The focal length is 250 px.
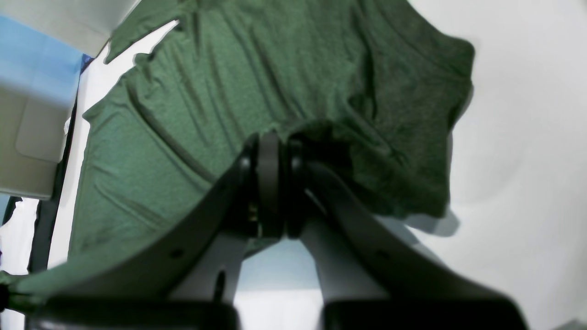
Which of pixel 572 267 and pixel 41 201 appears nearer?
pixel 572 267

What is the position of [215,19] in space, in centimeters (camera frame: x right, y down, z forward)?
(-10.7, -20.7, 35.3)

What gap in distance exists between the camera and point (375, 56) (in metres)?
0.196

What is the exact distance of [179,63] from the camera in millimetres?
381

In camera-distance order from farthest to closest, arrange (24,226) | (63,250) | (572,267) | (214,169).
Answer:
(24,226)
(63,250)
(214,169)
(572,267)

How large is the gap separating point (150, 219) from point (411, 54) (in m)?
0.341

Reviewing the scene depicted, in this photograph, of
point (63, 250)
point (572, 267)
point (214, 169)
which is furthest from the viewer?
point (63, 250)

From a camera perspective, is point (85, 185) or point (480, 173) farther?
point (85, 185)

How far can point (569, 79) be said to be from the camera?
131mm

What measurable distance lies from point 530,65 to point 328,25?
0.155 meters

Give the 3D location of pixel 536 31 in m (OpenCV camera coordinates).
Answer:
(0.145, -0.079, 0.145)

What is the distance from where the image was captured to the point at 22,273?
0.570m

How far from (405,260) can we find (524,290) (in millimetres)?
117

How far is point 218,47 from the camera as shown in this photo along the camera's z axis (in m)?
0.332

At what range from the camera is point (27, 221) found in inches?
25.29

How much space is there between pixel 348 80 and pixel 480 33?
89mm

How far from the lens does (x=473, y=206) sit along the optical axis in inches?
5.58

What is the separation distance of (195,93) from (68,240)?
0.408 meters

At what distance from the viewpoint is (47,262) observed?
1.656ft

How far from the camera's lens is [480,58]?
6.27 inches

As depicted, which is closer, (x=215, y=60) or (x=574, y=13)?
(x=574, y=13)

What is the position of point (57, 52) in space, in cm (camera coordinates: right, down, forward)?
(-67.3, -32.7, 71.0)

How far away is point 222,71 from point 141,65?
0.834 feet
